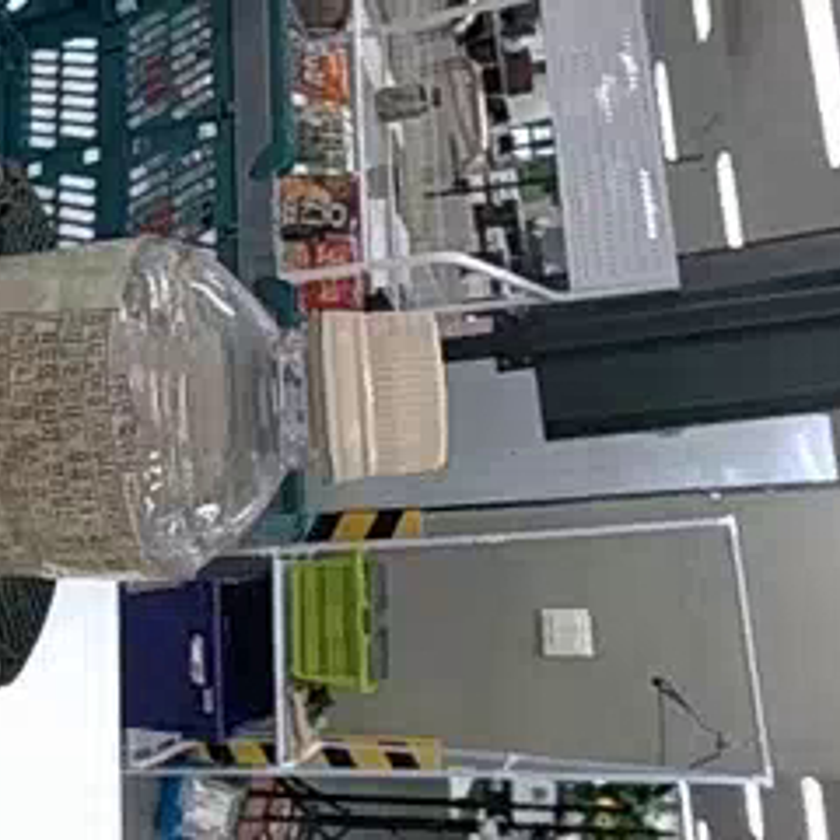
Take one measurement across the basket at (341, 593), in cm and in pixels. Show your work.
Real span: about 31.7 cm
Edges: (337, 558), (337, 687)
Span in the image = 687 - 558 = 129 px
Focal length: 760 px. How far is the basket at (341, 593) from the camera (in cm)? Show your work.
Depth = focal length * real span / span in the image = 760 * 31.7 / 129 = 186.8 cm
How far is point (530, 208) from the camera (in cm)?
876.4
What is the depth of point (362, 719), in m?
2.17
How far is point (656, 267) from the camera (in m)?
1.41
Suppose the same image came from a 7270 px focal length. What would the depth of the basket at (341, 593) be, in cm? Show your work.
Depth = focal length * real span / span in the image = 7270 * 31.7 / 129 = 1786.5 cm
